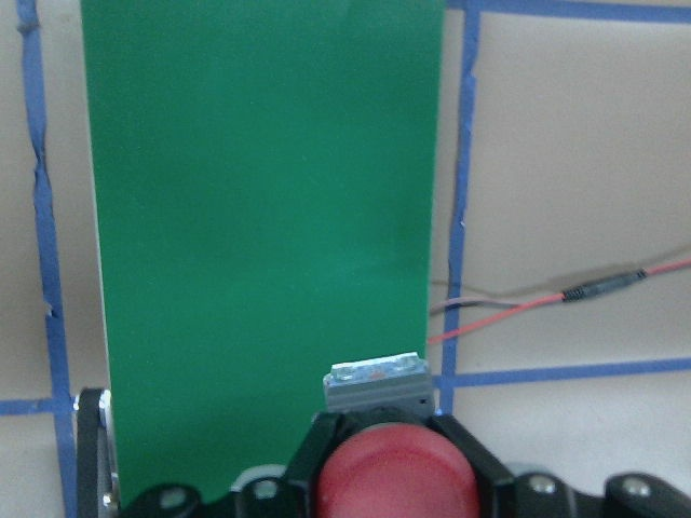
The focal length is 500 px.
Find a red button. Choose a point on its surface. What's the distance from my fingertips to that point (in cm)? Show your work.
Where the fingertips would meet: pixel (384, 439), depth ≈ 16.0 cm
Red button: pixel (396, 485), depth ≈ 12.3 cm
Forward = object depth − fingertip depth = 12.3 − 16.0 = -3.7 cm
Right of the fingertips ≈ 0.0 cm
Down from the fingertips ≈ -0.2 cm
Total distance = √(forward² + right² + down²) = √((-3.7)² + 0.0² + (-0.2)²) = 3.7 cm
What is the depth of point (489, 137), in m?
0.30
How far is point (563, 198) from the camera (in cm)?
31.7
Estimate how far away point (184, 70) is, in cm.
20.5
